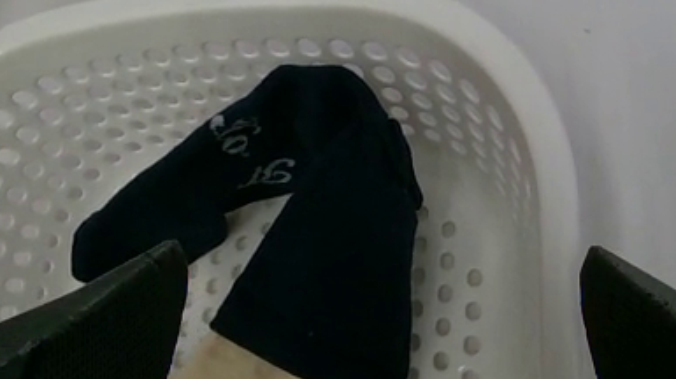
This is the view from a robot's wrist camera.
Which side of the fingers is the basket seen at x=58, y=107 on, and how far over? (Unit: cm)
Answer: Left by 12 cm
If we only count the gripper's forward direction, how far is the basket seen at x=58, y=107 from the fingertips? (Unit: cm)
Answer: 11 cm
